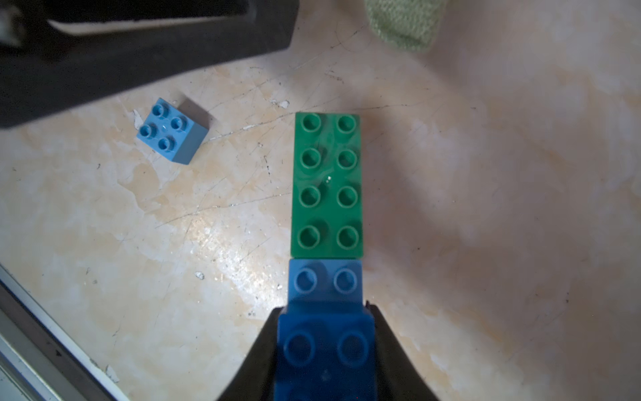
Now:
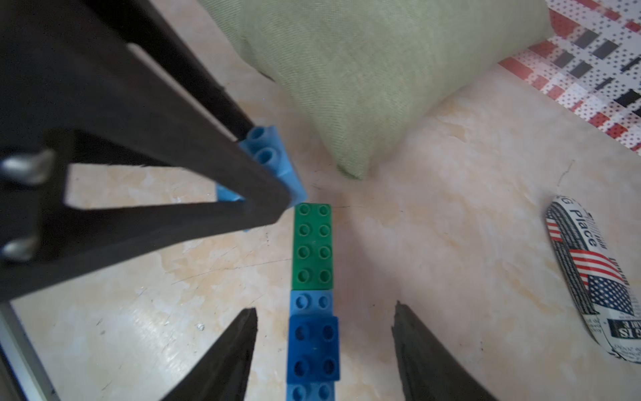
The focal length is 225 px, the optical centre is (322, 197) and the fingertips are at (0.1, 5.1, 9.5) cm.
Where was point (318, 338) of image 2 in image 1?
[333, 359]
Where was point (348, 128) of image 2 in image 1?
out of view
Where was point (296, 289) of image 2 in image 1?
[298, 258]
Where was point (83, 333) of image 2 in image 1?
[76, 283]
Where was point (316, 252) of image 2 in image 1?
[334, 197]
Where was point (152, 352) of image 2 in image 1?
[152, 300]
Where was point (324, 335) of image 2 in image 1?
[345, 352]
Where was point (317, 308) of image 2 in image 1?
[335, 290]
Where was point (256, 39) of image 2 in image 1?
out of view
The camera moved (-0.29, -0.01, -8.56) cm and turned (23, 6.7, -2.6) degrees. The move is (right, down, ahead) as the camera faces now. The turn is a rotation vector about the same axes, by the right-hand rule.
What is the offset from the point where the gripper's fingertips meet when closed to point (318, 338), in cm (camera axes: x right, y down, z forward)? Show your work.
Same point in image 1: (333, 359)
Lens distortion: small
With the camera's turn undone = (333, 359) rotated by (-23, -6.7, 2.6) degrees = (291, 569)
Disparity in y = 569 - 338 = 231 px
Pixels from centre = 569 - 197 = 372 px
Depth = (focal length * move down - pixels from centre * move ahead) / disparity = (225 * (-0.01) - 372 * (-8.56)) / 231 = (-2.25 - (-3184.32)) / 231 = 3182.07 / 231 = 13.8 cm
Right of the camera ≈ -0.2 cm
Down from the camera ≈ 8.1 cm
Offset = (right, down, depth) - fingertips = (-0.2, 8.1, 13.8) - (0.1, 5.1, 9.5) = (-0.3, 3.0, 4.3) cm
Between the fingers? no
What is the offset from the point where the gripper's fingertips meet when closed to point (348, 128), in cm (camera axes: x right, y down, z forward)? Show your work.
Same point in image 1: out of view, so can't triangulate
Depth by eye ≈ 18.9 cm
Right of the camera ≈ 2.2 cm
Down from the camera ≈ -5.5 cm
Offset = (right, down, depth) - fingertips = (2.2, -5.5, 18.9) - (0.1, 5.1, 9.5) = (2.1, -10.6, 9.4) cm
Between the fingers? no
